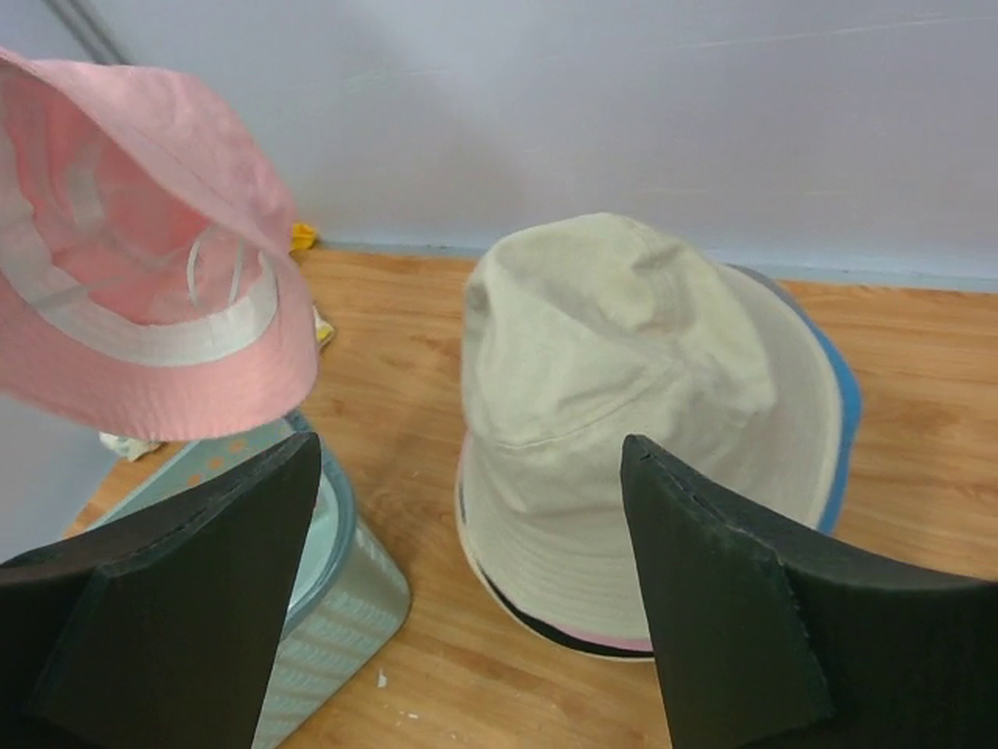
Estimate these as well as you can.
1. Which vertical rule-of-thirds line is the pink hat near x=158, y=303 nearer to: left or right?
left
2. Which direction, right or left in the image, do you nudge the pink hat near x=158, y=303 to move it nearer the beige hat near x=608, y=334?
right
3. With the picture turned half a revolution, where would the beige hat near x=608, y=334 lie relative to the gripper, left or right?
left
